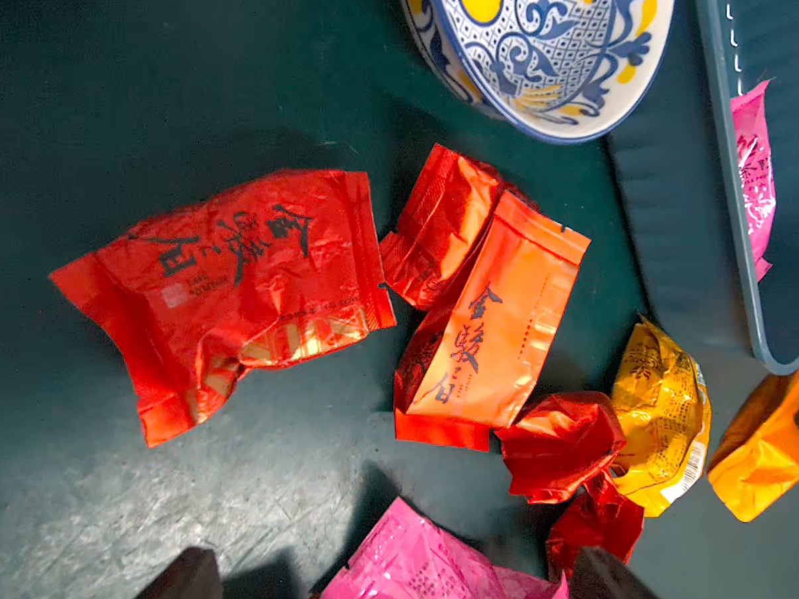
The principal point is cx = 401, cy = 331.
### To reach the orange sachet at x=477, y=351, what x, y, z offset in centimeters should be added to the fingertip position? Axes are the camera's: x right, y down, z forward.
(3.0, -4.2, 7.9)

